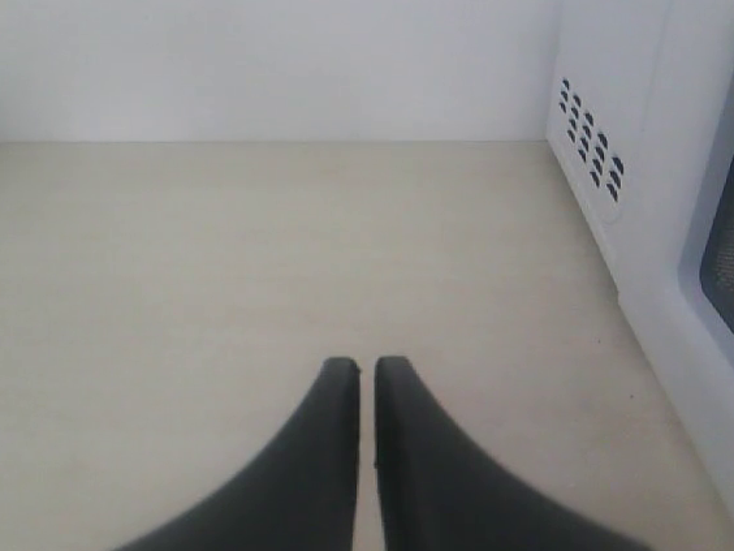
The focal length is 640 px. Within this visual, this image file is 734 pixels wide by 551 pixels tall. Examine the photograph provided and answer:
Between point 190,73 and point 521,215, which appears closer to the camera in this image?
point 521,215

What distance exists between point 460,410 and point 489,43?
382 millimetres

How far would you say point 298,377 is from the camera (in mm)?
375

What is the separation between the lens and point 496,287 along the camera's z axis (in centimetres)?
44.1

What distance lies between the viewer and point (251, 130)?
0.662m

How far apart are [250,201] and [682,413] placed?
14.87 inches

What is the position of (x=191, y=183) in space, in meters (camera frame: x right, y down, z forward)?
(-0.163, -0.086, 0.594)

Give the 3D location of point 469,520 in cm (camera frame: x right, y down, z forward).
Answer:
(1.0, 2.3, 6.2)

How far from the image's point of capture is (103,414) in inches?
14.01

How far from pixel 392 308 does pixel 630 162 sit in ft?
0.560

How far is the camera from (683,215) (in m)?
0.309

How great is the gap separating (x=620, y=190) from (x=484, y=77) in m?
0.265

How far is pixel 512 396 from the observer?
0.355 m

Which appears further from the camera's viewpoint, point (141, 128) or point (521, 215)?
point (141, 128)

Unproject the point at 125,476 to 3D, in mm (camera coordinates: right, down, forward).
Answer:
(-119, 98, 321)

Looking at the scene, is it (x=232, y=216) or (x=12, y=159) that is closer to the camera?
(x=232, y=216)

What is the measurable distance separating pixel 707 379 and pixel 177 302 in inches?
12.57

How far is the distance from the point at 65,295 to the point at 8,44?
0.331 m

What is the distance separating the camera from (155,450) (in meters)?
0.335

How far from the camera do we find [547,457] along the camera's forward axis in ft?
1.052

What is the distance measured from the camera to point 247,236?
20.08 inches
